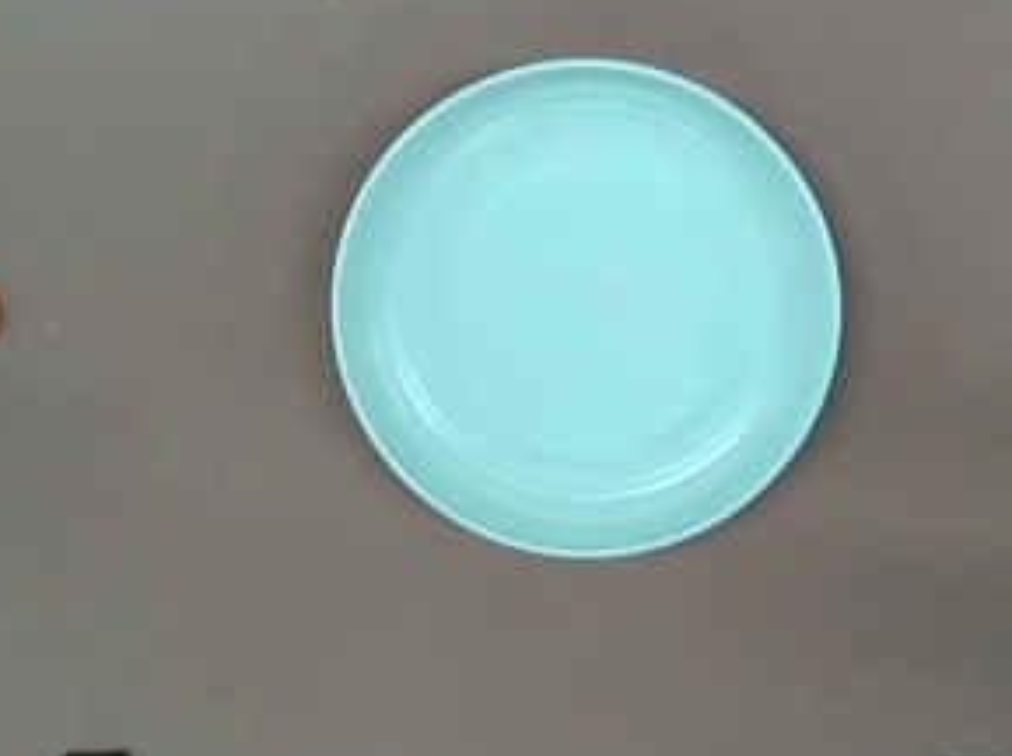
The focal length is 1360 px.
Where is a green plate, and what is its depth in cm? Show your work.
Position in the image: (583, 309)
Edges: (330, 309), (842, 309)
Apparent size = 842 - 330 = 512 px
Physical size ≈ 20.2 cm
Depth = focal length * physical size / apparent size = 1360 * 20.2 / 512 = 53.7 cm
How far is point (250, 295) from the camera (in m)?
0.559
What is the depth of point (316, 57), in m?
0.539
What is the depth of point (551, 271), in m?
0.547
